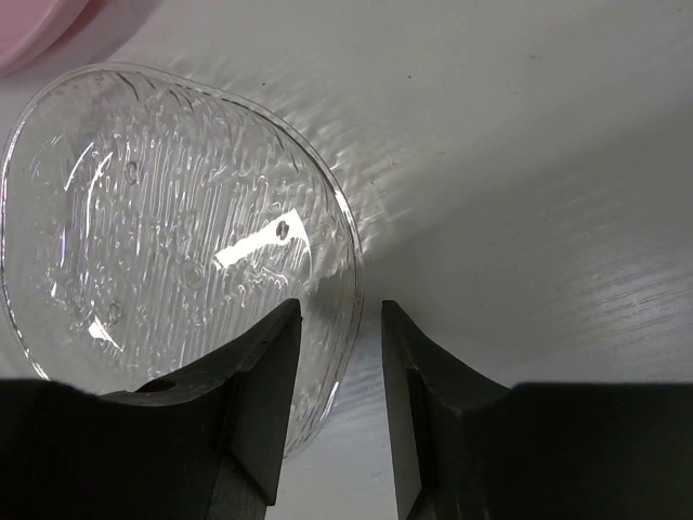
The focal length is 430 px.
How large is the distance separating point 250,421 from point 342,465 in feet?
0.330

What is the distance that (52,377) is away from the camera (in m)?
0.199

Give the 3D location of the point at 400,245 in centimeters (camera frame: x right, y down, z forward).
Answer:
(1.5, -0.4, 14.3)

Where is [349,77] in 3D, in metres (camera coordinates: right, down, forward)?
(-0.002, -0.057, 0.135)

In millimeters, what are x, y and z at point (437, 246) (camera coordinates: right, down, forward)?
(27, -3, 140)

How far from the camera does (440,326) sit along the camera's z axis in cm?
14.6

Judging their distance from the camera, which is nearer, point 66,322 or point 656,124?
point 656,124

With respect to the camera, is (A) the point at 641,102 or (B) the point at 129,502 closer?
(B) the point at 129,502

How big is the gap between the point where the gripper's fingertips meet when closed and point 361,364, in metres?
0.023

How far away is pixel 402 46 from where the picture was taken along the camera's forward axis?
12.9 centimetres

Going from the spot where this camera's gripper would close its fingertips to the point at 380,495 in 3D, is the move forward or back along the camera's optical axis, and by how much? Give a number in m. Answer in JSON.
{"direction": "forward", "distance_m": 0.019}

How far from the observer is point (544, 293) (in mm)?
135

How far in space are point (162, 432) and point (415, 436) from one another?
1.45 inches

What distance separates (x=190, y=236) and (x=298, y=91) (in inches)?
2.70

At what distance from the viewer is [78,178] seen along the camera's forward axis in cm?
17.1

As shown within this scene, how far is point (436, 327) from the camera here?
0.146 m

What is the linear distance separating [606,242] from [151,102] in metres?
0.162

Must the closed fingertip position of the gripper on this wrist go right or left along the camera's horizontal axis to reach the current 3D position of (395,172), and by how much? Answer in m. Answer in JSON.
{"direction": "right", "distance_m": 0.019}

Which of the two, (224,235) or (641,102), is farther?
(224,235)

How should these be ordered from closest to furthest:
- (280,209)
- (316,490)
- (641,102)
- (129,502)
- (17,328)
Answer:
(129,502)
(641,102)
(280,209)
(316,490)
(17,328)

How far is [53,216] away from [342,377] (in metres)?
0.139

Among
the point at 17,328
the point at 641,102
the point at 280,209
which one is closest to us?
the point at 641,102

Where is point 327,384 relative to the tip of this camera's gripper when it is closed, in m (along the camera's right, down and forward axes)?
(-0.005, 0.029, 0.013)

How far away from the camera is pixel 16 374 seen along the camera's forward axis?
0.206 metres

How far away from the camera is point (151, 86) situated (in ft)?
0.503

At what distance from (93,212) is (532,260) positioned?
0.553ft

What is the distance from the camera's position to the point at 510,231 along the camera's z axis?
13.3 cm
